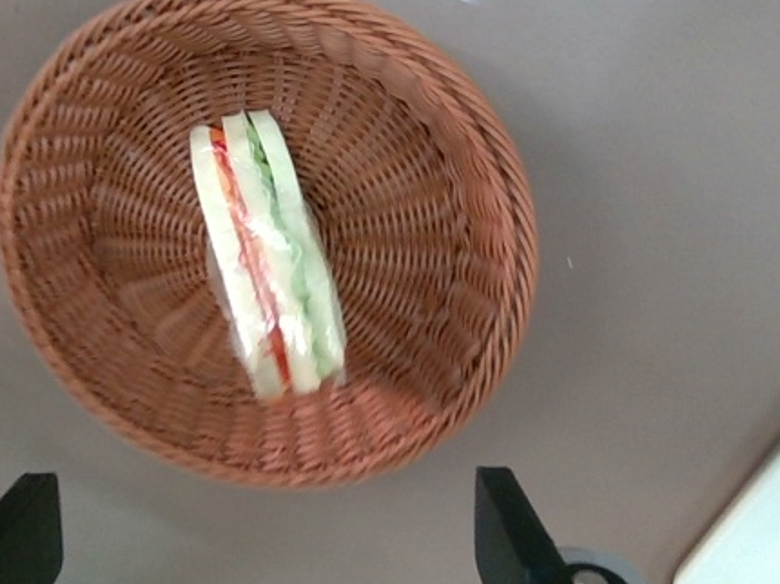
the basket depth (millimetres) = 428
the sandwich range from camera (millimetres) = 342
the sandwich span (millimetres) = 147
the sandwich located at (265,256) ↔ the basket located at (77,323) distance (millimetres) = 156
